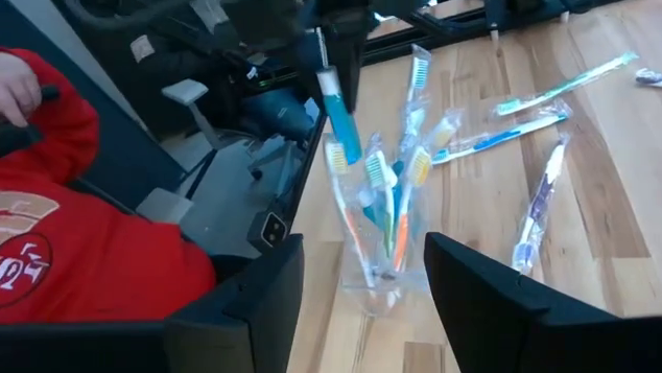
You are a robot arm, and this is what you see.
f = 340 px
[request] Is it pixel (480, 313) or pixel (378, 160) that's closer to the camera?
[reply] pixel (480, 313)
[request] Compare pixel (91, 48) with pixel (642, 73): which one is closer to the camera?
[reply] pixel (642, 73)
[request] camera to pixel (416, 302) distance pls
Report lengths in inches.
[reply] roughly 14.1 inches
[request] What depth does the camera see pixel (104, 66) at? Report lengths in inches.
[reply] roughly 96.9 inches
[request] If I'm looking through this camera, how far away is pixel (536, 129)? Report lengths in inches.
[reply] roughly 17.1 inches
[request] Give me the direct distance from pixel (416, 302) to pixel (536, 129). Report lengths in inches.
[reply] roughly 10.9 inches
